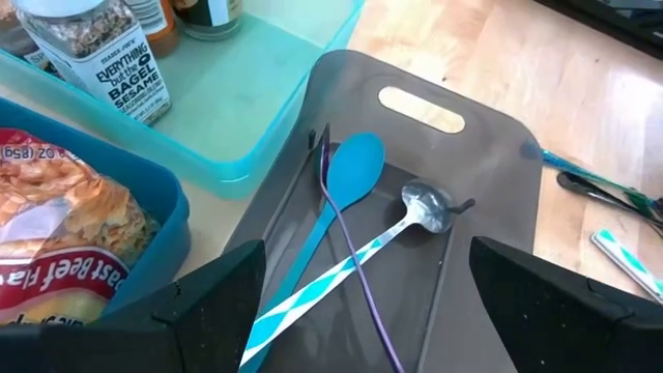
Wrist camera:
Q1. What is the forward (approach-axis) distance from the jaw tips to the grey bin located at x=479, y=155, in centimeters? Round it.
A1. approx. 11 centimeters

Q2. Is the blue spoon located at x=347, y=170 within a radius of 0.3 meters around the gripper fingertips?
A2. yes

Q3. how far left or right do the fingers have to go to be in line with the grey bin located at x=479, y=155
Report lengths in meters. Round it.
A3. right by 0.08 meters

